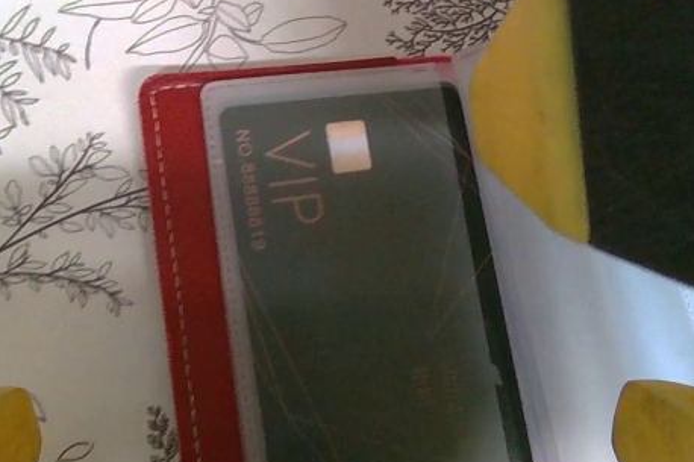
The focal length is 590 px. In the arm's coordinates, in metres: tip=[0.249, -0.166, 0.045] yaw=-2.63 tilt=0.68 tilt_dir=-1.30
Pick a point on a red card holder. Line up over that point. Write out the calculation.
Red card holder: pixel (171, 118)
Going straight down, the gripper lands at: (300, 389)
Offset right in the image: about -0.028 m
Offset up in the image: about 0.058 m
Image right, in the arm's axes = (cos(yaw), sin(yaw)) = (cos(-2.63), sin(-2.63)) = (-0.872, -0.490)
Image up, in the arm's axes = (-sin(yaw), cos(yaw)) = (0.490, -0.872)
Move = offset right * image right + offset up * image up = -0.028 * (-0.872, -0.490) + 0.058 * (0.490, -0.872) = (0.053, -0.037) m
Goal = tip + move = (0.249, -0.166) + (0.053, -0.037) = (0.302, -0.203) m
Length of the move = sqrt(0.053^2 + (-0.037)^2) = 0.065 m
Lined up before moving (within 0.02 m)? 0.065 >= 0.02, so no
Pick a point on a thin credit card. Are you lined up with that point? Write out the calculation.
Thin credit card: pixel (391, 405)
Going straight down, the gripper lands at: (300, 389)
Offset right in the image: about 0.020 m
Offset up in the image: about -0.004 m
Image right, in the arm's axes = (cos(yaw), sin(yaw)) = (cos(-2.63), sin(-2.63)) = (-0.872, -0.490)
Image up, in the arm's axes = (-sin(yaw), cos(yaw)) = (0.490, -0.872)
Move = offset right * image right + offset up * image up = 0.020 * (-0.872, -0.490) + (-0.004) * (0.490, -0.872) = (-0.019, -0.006) m
Goal = tip + move = (0.249, -0.166) + (-0.019, -0.006) = (0.230, -0.172) m
Length of the move = sqrt((-0.019)^2 + (-0.006)^2) = 0.01992 m
Lined up (within 0.02 m)? 0.01992 < 0.02, so yes
